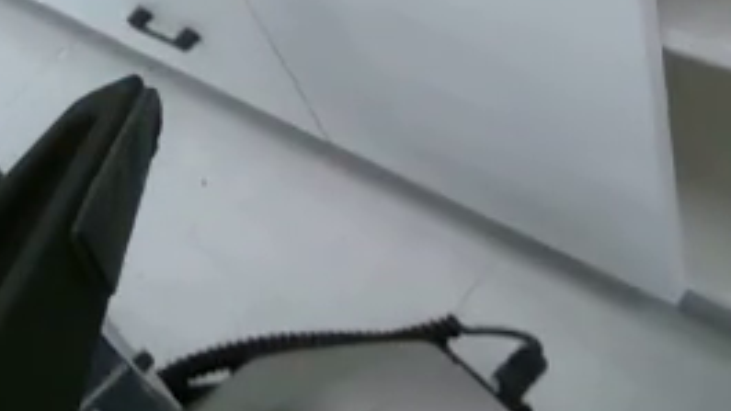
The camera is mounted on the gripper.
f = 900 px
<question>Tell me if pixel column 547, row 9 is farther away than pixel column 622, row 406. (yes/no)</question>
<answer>No.</answer>
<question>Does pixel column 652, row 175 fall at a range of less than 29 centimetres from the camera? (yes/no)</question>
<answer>No.</answer>
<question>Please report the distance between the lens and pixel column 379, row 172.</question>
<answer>About 97.6 centimetres.</answer>
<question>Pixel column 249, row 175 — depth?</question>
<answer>About 105.1 centimetres.</answer>
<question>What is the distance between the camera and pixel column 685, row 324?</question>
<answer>About 76.9 centimetres.</answer>
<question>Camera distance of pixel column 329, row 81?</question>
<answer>About 75.4 centimetres.</answer>
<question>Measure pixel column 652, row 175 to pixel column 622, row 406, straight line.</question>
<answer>About 30.3 centimetres.</answer>
